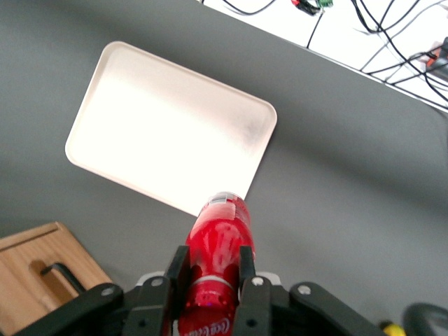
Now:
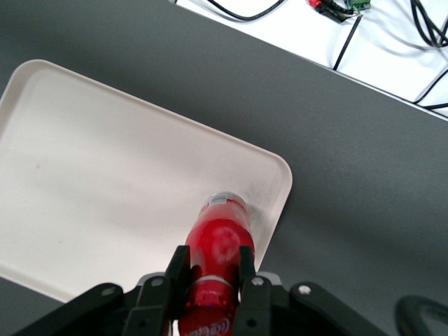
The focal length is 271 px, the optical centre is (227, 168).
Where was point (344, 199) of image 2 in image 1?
[310, 132]
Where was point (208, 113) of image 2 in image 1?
[225, 76]
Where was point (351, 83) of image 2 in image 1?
[317, 56]
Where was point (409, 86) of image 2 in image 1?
[356, 58]
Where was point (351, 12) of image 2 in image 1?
[319, 9]
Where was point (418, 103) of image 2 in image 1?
[362, 71]
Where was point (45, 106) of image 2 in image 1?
[121, 71]
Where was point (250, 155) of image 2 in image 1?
[251, 103]
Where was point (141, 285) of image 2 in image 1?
on the gripper
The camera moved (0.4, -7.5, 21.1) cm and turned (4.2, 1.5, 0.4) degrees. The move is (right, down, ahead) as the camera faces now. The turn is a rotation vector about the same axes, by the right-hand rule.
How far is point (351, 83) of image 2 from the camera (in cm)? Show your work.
Same point in image 1: (317, 56)
Lens distortion: small
Without the rotation = (317, 56) rotated by (-4.2, -1.5, -0.4) degrees = (306, 79)
Disparity in x = 306 - 351 = -45 px
Pixels from centre = 306 - 227 = 79 px
Depth = (focal length * move right - pixels from centre * move ahead) / disparity = (271 * 0.4 - 79 * 21.1) / (-45) = (108.4 - 1666.9) / (-45) = -1558.5 / (-45) = 34.6 cm
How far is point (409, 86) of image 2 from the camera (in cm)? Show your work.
Same point in image 1: (356, 58)
Lens distortion: small
Without the rotation = (356, 58) rotated by (-4.2, -1.5, -0.4) degrees = (343, 81)
Disparity in x = 343 - 409 = -66 px
Pixels from centre = 343 - 227 = 116 px
Depth = (focal length * move right - pixels from centre * move ahead) / disparity = (271 * 0.4 - 116 * 21.1) / (-66) = (108.4 - 2447.6) / (-66) = -2339.2 / (-66) = 35.4 cm
